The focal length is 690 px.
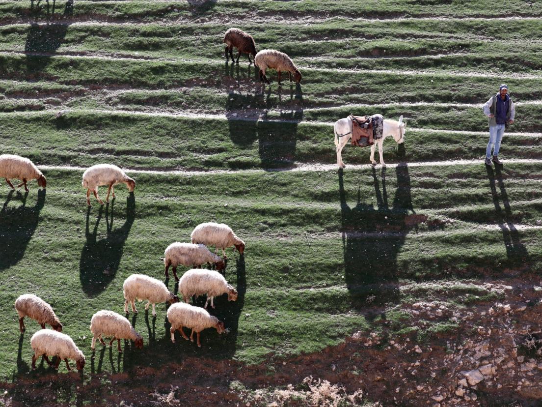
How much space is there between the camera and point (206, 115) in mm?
31367

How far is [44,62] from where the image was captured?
34405 mm

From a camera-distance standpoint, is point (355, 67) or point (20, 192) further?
point (355, 67)

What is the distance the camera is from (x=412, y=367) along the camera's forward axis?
21820mm

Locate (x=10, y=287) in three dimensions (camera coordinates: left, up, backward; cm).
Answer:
(884, -286, -2341)

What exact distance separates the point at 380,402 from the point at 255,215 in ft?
27.8

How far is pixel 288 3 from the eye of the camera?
3832cm

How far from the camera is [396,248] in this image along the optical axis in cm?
2477

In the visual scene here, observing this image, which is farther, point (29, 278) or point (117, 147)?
point (117, 147)

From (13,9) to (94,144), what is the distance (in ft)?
44.1

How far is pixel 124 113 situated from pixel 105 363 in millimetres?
13502

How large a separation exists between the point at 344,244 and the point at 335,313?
3061 mm

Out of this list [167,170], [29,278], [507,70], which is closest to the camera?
[29,278]

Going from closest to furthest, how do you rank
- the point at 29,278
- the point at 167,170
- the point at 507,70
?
the point at 29,278
the point at 167,170
the point at 507,70

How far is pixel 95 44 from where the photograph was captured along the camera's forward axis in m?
35.7

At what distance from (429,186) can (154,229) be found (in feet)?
35.7

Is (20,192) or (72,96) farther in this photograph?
(72,96)

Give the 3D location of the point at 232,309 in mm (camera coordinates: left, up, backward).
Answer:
(1271, -3504, -22803)

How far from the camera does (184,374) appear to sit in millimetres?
21088

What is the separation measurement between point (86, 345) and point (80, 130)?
11861mm

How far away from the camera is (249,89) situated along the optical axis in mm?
32492

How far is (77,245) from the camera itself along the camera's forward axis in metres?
25.0

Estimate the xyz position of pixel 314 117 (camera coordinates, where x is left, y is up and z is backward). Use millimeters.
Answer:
(-1969, 3860, -31018)
